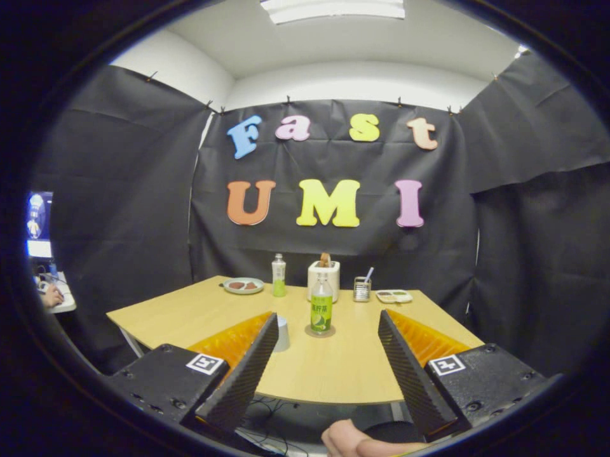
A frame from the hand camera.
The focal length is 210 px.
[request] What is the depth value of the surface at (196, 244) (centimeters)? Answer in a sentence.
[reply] The distance from the camera to the surface at (196, 244) is 119.5 cm.
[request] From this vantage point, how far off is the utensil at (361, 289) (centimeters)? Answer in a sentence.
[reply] The distance between the lens and the utensil at (361, 289) is 83.0 cm.
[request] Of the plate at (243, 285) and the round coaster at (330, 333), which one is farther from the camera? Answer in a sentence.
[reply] Of the round coaster at (330, 333) and the plate at (243, 285), the more remote from the camera is the plate.
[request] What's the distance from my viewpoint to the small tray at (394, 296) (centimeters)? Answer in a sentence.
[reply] The camera is separated from the small tray at (394, 296) by 82.0 cm.
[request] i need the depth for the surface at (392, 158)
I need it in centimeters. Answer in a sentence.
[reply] The picture puts the surface at (392, 158) at a depth of 107.0 cm.
